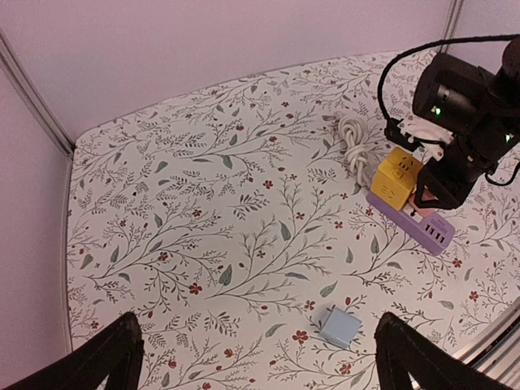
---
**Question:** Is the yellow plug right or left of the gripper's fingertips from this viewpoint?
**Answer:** right

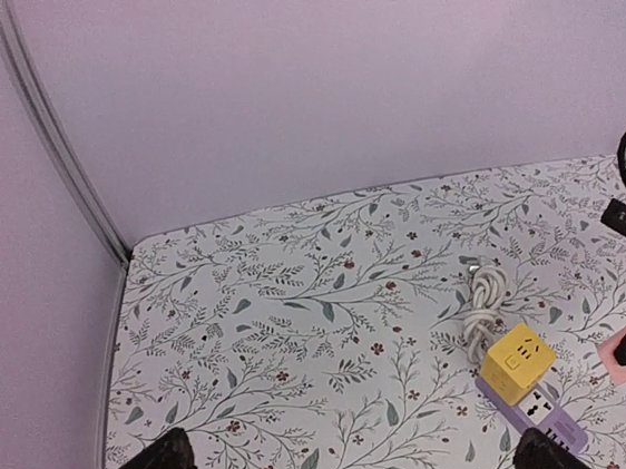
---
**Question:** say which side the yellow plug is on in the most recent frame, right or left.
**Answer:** right

